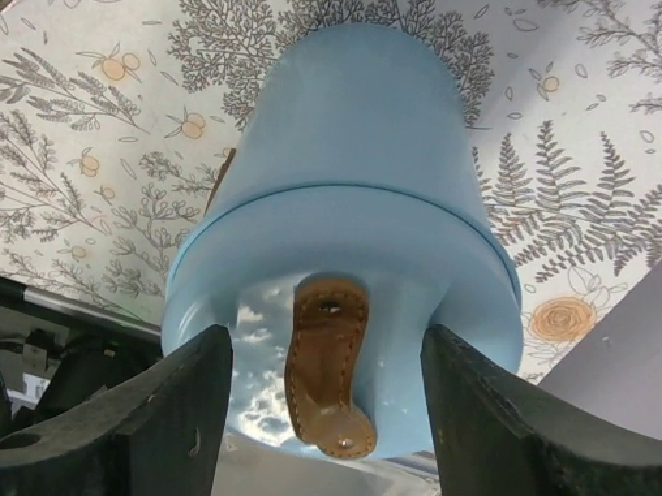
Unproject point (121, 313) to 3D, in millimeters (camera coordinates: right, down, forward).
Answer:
(-145, 45, 389)

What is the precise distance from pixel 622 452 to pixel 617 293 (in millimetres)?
314

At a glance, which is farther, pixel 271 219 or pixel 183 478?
pixel 271 219

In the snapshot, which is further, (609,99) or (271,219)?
(609,99)

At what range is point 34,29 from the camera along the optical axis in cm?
27.4

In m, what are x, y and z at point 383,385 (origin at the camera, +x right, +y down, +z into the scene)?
(0.015, 0.039, 0.159)

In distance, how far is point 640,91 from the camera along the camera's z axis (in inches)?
10.61

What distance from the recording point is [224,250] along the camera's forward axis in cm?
14.5

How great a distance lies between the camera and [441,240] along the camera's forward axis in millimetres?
141

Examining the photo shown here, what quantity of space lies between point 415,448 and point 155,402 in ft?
0.373

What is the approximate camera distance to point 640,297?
345 millimetres

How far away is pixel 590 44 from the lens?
25.9 centimetres

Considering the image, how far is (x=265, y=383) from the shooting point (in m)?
0.163

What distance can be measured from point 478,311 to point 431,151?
0.055 m

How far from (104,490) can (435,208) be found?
106 mm

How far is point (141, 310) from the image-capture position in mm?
386

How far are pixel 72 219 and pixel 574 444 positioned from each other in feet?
1.096

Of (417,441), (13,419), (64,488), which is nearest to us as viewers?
(64,488)

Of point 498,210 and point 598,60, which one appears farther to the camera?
point 498,210

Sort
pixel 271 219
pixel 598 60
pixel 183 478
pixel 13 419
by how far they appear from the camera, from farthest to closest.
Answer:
1. pixel 13 419
2. pixel 598 60
3. pixel 271 219
4. pixel 183 478

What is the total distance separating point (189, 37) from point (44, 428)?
230 mm

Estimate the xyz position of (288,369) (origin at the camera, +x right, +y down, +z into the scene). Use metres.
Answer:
(-0.011, 0.030, 0.140)

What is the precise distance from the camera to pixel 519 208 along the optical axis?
12.36 inches
